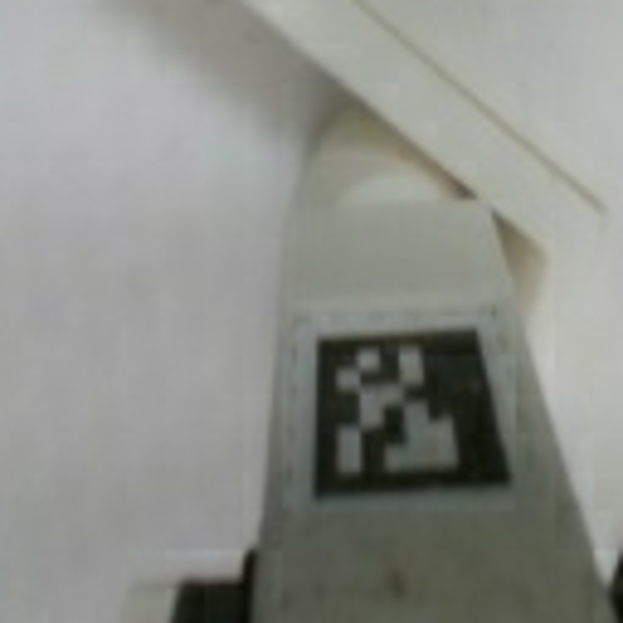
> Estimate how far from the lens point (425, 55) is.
4.4 in or so.
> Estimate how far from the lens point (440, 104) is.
4.5 in or so.
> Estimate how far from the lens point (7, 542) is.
6.3 in or so.
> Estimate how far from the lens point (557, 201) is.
4.6 in or so.
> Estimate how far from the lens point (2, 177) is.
5.7 in or so.
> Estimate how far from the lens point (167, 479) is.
6.2 in or so.
